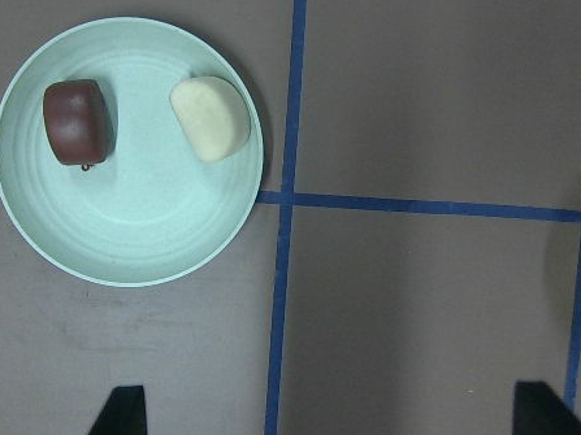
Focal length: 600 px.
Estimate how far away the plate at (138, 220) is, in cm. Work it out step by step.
True size ≈ 20.1 cm
Edge pixels: (111, 18), (144, 285)
Apparent size = √((144 - 111)² + (285 - 18)²) = 269 px
Distance from the camera = focal length × true size / apparent size = 600 × 20.1 / 269 = 44.8 cm
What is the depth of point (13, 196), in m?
0.45
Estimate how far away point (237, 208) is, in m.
0.46
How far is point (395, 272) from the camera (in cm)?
48.4
